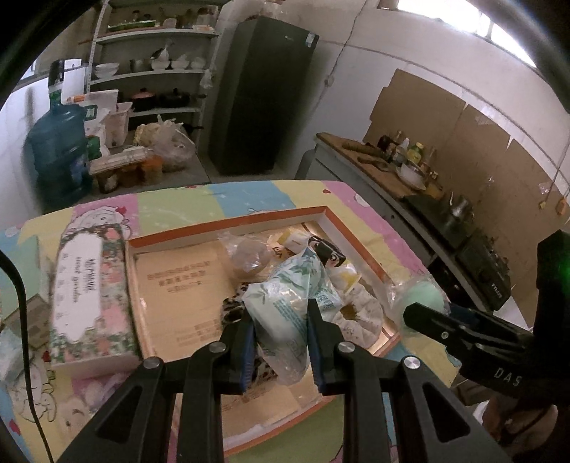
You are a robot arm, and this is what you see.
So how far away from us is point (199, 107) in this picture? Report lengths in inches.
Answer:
Approx. 56.3 in
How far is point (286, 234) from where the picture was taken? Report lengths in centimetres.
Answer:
Approx. 27.3 cm
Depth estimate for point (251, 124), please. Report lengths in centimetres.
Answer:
Approx. 159.2 cm
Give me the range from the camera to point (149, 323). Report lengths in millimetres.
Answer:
Approx. 175 mm
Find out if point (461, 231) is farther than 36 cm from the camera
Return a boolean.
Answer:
True
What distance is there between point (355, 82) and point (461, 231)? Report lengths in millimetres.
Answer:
Approx. 1323 mm
